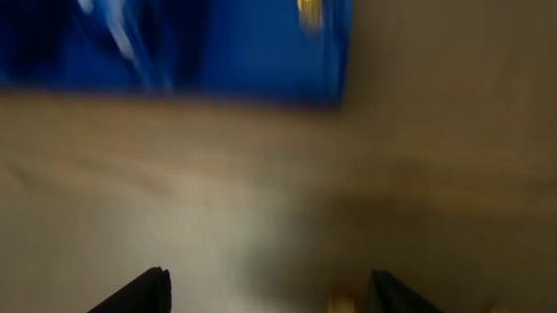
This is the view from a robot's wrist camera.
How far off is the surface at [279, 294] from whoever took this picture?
It's about 19.0 cm away.
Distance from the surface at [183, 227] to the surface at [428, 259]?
Roughly 14.3 cm in a straight line.
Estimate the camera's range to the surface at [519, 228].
Depth: 19.1 cm.
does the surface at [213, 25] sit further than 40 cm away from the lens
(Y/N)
N
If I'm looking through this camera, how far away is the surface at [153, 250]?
Estimated at 19.9 cm.
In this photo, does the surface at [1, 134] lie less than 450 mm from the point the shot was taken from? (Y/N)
Y
